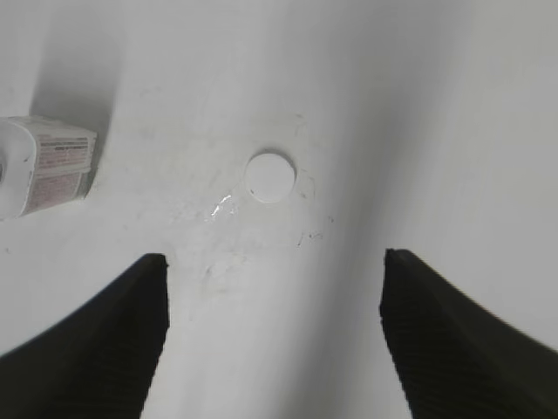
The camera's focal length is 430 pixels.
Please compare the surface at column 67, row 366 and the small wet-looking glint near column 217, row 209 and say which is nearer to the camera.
The nearer one is the surface at column 67, row 366.
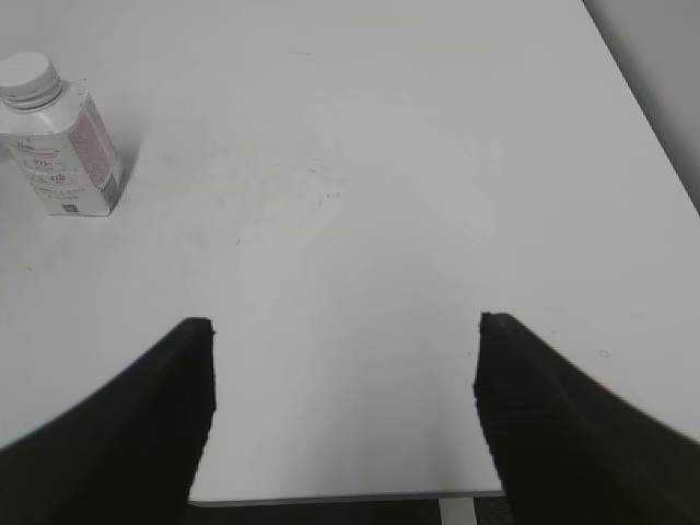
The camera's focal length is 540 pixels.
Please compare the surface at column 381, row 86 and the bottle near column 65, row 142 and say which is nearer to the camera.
The nearer one is the bottle near column 65, row 142.
